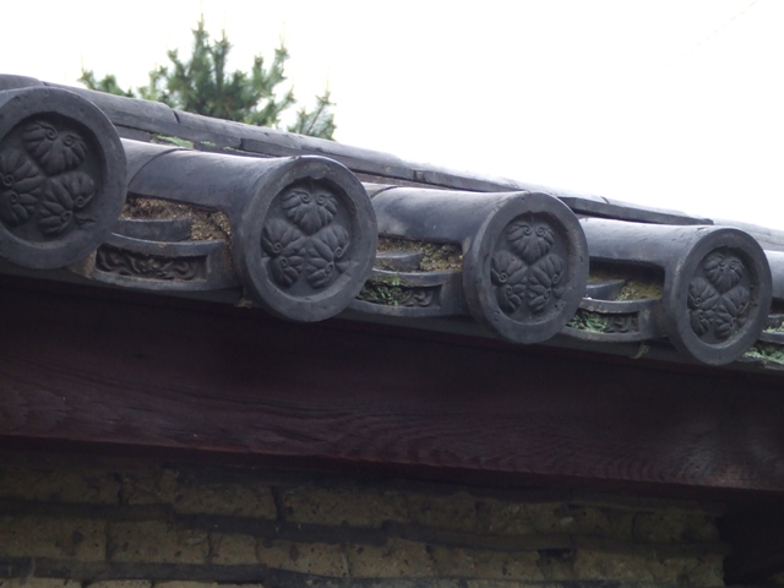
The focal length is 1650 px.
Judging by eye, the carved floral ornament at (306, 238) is 1.5 meters from the camera.
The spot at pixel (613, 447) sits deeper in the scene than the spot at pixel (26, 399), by 0.3 meters.
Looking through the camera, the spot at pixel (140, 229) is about 1.5 meters away.
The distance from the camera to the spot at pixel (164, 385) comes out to 1.7 meters.
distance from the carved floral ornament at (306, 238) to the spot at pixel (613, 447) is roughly 0.6 meters
